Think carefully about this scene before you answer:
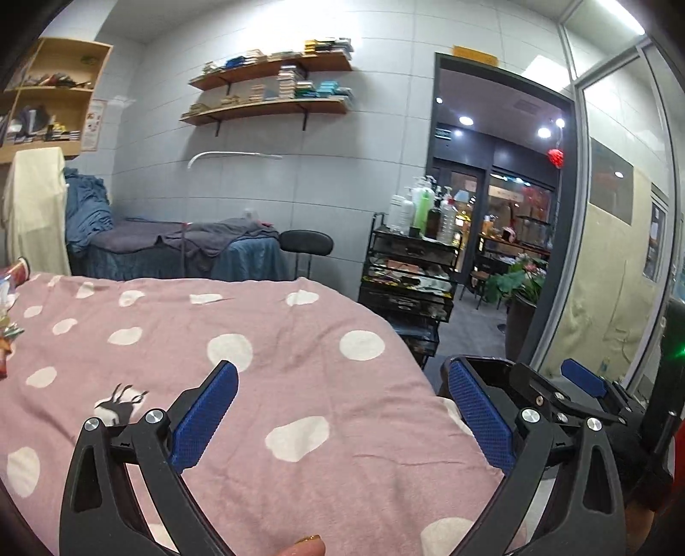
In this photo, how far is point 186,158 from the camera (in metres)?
1.593

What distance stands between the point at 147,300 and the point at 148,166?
7.072 feet

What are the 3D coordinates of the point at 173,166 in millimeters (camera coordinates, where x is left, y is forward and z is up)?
(1383, 1638, 982)

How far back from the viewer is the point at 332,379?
0.331 m

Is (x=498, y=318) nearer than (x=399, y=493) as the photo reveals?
No

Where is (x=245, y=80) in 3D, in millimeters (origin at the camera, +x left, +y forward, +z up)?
(692, 1323, 1455)

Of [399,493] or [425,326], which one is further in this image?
[425,326]

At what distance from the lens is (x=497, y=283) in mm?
1981

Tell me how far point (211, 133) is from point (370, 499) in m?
2.100

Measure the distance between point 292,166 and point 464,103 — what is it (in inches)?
119.59

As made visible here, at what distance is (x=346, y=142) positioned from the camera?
4.423 ft

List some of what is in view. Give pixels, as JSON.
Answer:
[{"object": "green light", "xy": [683, 350]}]

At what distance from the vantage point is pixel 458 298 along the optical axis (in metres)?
3.529

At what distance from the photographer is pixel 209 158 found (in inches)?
61.20

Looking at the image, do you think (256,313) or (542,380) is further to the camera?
(256,313)

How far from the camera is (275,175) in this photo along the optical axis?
1491 millimetres

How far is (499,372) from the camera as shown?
49.2 centimetres

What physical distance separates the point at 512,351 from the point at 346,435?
2.243 meters
